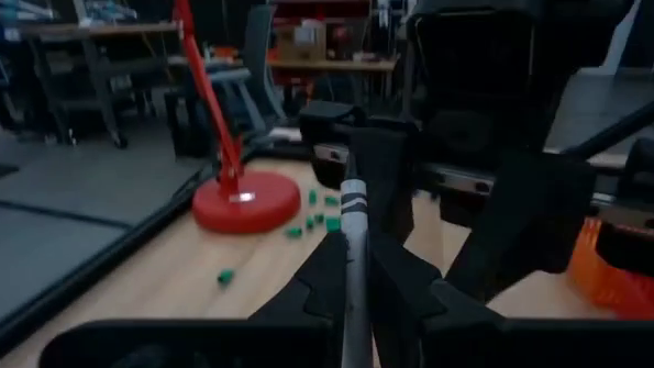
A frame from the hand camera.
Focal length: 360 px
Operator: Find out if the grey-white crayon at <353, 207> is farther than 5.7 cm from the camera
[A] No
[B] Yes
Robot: B
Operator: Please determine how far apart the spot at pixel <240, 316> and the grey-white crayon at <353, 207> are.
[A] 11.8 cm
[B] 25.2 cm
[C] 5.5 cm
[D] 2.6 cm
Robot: B
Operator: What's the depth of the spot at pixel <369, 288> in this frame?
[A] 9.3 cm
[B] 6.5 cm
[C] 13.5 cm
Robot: A
